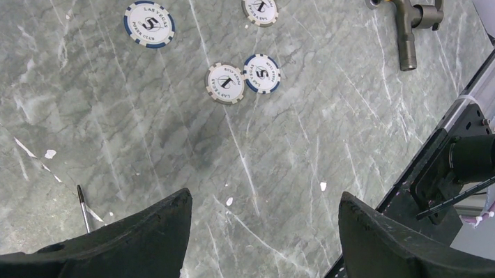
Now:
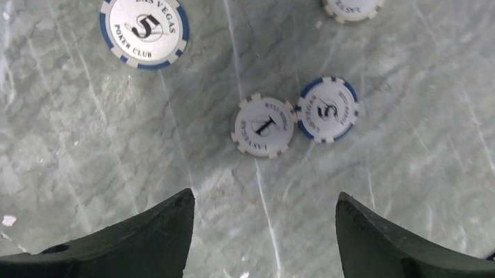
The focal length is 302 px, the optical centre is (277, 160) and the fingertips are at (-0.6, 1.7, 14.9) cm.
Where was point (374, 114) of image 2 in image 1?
[290, 77]
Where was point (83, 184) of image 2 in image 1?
[108, 124]
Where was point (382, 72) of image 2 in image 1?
[288, 53]
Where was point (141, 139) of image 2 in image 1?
[148, 92]
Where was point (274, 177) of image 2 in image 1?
[238, 118]
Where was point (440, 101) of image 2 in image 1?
[326, 70]
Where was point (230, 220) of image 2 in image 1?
[213, 151]
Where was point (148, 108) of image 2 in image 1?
[152, 72]
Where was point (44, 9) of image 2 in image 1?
[91, 14]
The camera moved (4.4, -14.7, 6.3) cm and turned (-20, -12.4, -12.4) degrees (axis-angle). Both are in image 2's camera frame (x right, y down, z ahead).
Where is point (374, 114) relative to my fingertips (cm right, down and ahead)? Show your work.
In image 1: (290, 77)
Lens distortion: small
With the camera's turn undone = (290, 77) rotated by (20, 12.4, 12.4) degrees = (401, -47)
Disparity in y = -47 - 114 = -161 px
Pixels from centre = -47 - 160 = -207 px
Depth = (focal length * move down - pixels from centre * move ahead) / disparity = (302 * (-14.7) - (-207) * 6.3) / (-161) = (-4439.4 - (-1304.1)) / (-161) = -3135.3 / (-161) = 19.5 cm
Right of the camera = (x - centre x) * depth / focal length = (374 - 277) * 19.5 / 302 = 6.3 cm
Down from the camera = (y - centre y) * depth / focal length = (114 - 160) * 19.5 / 302 = -3.0 cm
From the fingertips = (right, down, depth) - fingertips = (6.3, -3.0, 19.5) - (-0.6, 1.7, 14.9) = (6.9, -4.7, 4.6) cm
Would the fingertips close on that exact spot? no
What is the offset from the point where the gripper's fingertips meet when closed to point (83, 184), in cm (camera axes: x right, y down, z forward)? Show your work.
In image 1: (108, 124)
Lens distortion: small
With the camera's turn undone = (108, 124) rotated by (20, 12.4, 12.4) degrees = (194, -14)
Disparity in y = -14 - 184 = -198 px
Pixels from centre = -14 - 160 = -174 px
Depth = (focal length * move down - pixels from centre * move ahead) / disparity = (302 * (-14.7) - (-174) * 6.3) / (-198) = (-4439.4 - (-1096.2)) / (-198) = -3343.2 / (-198) = 16.9 cm
Right of the camera ≈ -11.0 cm
Down from the camera ≈ 1.3 cm
From the fingertips = (right, down, depth) - fingertips = (-11.0, 1.3, 16.9) - (-0.6, 1.7, 14.9) = (-10.4, -0.4, 2.0) cm
Would the fingertips close on that exact spot? no
